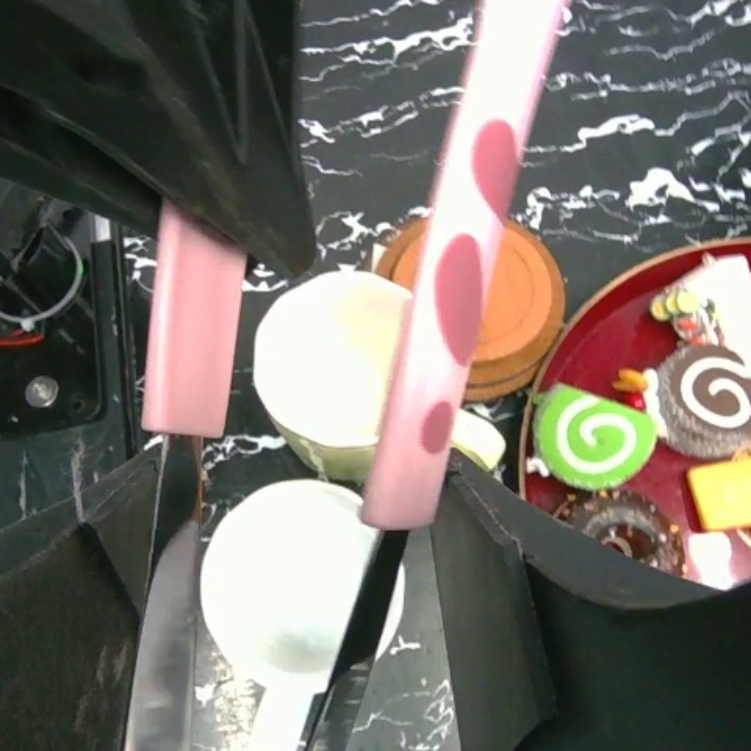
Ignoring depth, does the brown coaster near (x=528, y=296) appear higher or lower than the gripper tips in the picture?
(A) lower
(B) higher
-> B
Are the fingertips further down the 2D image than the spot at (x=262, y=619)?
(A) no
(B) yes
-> A
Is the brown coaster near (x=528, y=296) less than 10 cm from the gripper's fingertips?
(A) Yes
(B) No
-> B
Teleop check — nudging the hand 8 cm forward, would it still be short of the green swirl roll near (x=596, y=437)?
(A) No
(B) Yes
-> B
